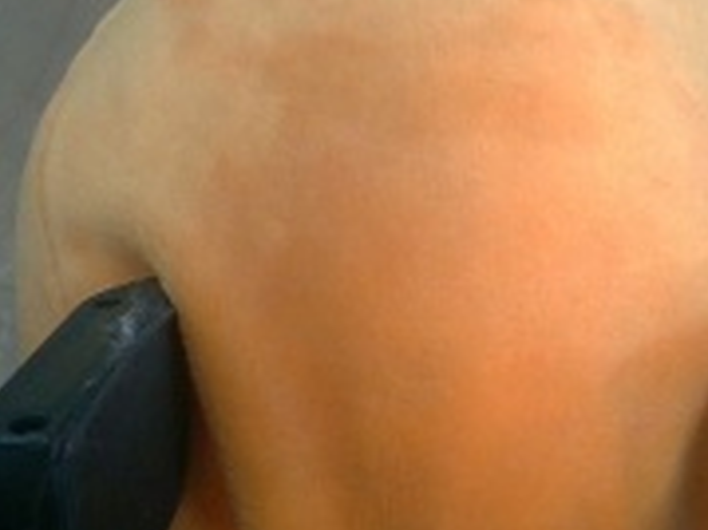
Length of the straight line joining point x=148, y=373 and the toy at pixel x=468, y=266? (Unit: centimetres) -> 3.6
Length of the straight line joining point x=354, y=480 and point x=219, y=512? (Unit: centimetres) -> 2.1
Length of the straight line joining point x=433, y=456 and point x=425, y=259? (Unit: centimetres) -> 2.1
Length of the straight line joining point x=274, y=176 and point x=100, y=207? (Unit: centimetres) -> 3.0
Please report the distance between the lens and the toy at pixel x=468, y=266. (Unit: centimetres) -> 9.2
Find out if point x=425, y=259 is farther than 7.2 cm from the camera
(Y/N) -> Y.
